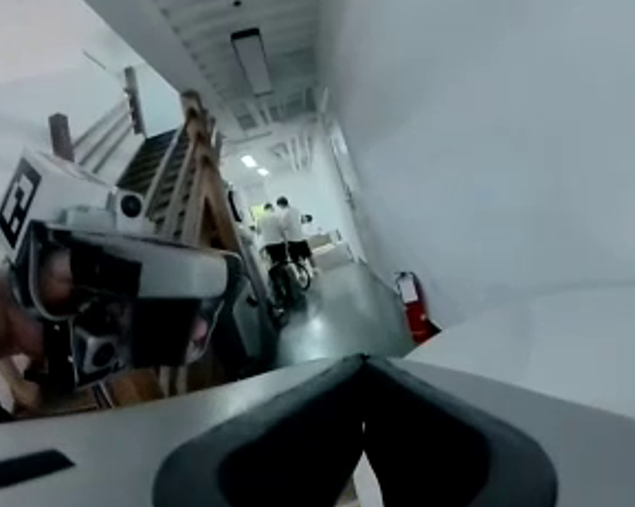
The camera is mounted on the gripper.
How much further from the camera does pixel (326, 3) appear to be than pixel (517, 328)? 1.46 m
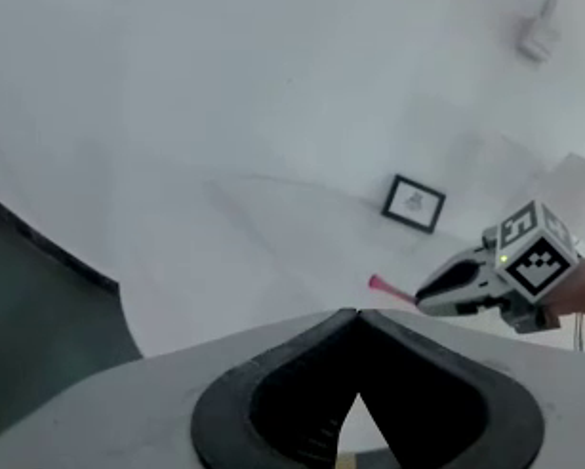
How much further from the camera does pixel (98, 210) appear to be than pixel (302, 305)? 0.52 m
